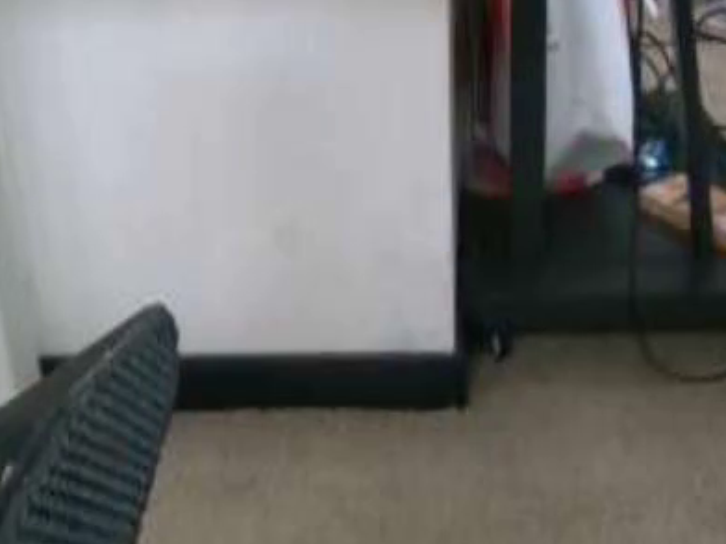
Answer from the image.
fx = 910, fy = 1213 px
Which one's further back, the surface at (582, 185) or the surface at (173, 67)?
surface at (582, 185)
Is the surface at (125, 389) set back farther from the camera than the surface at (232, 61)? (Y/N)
N.
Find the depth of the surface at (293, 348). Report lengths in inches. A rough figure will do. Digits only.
38
